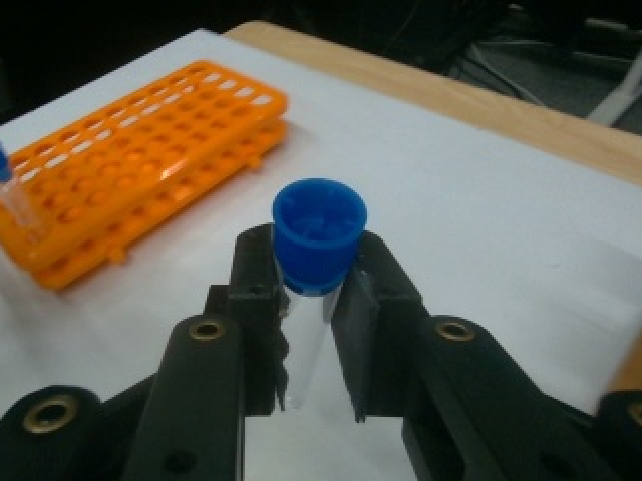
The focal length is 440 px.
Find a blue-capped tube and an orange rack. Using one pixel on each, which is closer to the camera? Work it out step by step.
Blue-capped tube: at (317, 209), depth ~ 7.2 cm
Orange rack: at (113, 173), depth ~ 32.5 cm
Compare the depths: 7.2 < 32.5
Answer: blue-capped tube
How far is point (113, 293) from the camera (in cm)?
30.5
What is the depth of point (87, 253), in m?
0.30
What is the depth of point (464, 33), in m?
1.65
